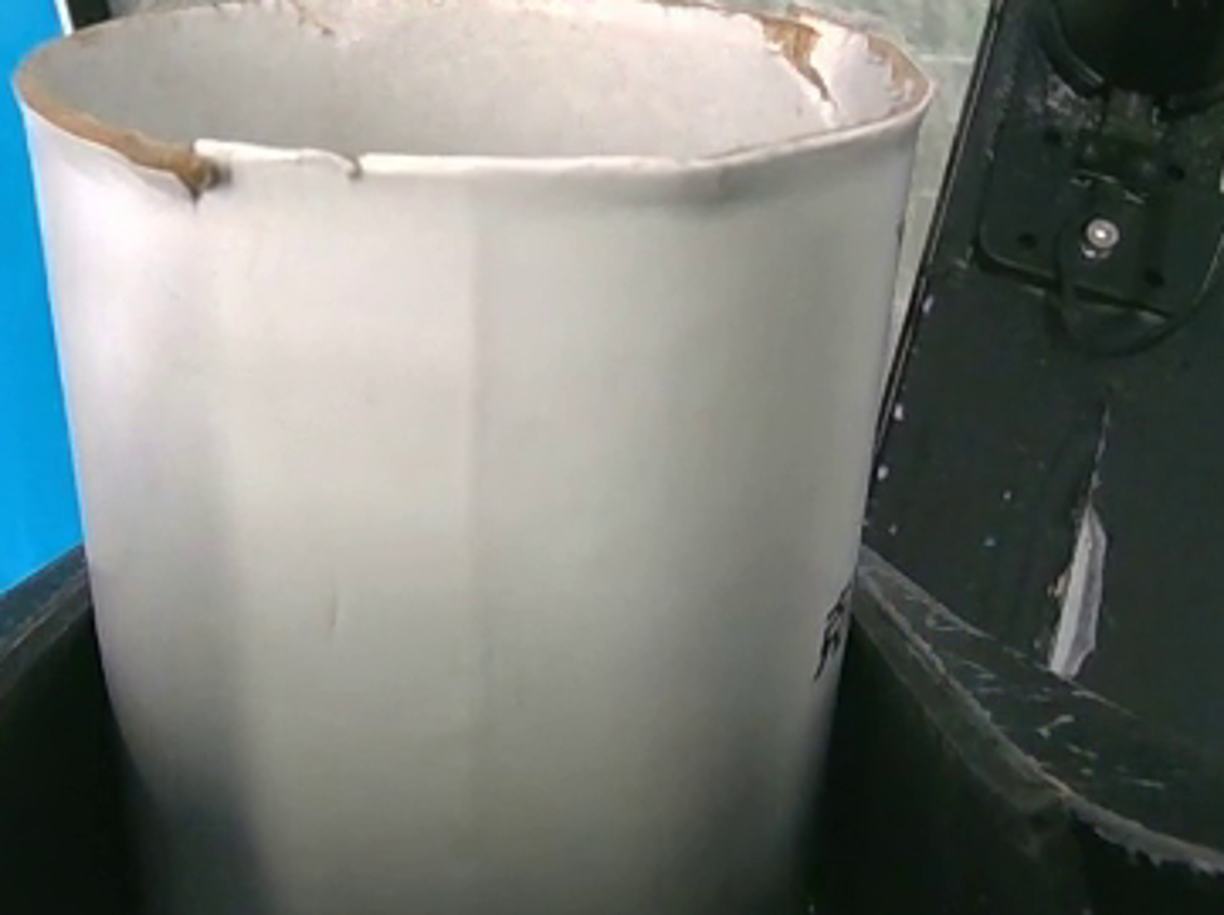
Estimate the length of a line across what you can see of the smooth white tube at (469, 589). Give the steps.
True size ~ 5.7 cm
Edges: (96, 589), (845, 589)
Size in pixels = 845 - 96 = 749 px
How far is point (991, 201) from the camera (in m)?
0.425
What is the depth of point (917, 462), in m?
0.400
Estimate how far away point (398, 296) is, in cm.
7.7
